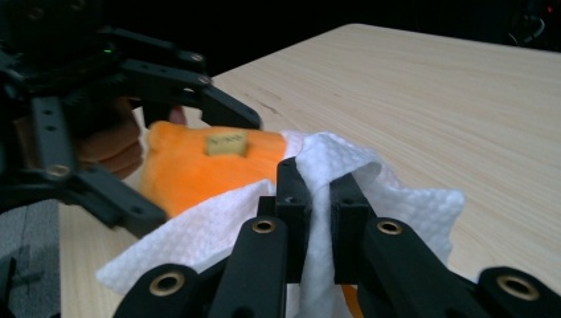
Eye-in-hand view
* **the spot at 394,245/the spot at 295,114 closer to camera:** spot at 394,245
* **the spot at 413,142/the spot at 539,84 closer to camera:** spot at 413,142
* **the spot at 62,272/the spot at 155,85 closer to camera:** spot at 155,85
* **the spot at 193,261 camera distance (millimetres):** 94
